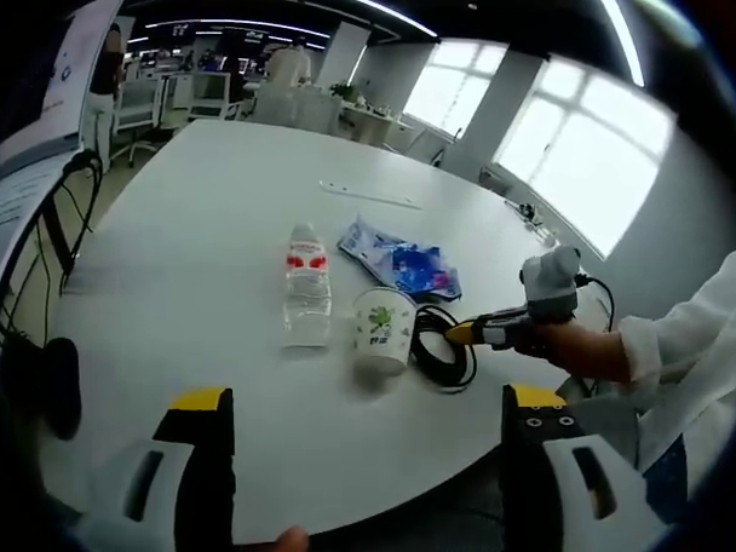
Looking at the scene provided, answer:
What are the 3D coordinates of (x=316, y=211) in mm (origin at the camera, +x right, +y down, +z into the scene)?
(-98, -123, 469)

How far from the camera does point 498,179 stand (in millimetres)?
2303

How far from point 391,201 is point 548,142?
2588 millimetres

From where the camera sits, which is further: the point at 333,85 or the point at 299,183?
the point at 333,85

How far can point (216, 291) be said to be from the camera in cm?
25.9

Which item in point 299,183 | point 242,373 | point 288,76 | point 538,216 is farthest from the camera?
point 288,76

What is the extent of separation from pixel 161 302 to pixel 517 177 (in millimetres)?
3050

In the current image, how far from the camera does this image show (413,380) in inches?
10.81

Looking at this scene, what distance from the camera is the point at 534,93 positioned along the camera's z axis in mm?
1912

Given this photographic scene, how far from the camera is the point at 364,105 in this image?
120.89 inches

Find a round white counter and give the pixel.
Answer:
[191, 269]

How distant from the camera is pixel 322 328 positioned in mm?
252

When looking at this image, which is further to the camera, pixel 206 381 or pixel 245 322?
pixel 245 322

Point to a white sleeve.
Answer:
(688, 354)

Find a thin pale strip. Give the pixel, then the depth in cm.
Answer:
(377,197), 62.2 cm

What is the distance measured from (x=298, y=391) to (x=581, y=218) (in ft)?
8.85

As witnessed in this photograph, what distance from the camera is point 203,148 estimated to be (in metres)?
0.53

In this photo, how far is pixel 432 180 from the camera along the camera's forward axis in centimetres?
100.9

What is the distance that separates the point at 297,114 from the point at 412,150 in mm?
1275

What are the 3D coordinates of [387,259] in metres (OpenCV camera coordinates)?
(0.028, -0.023, 0.352)
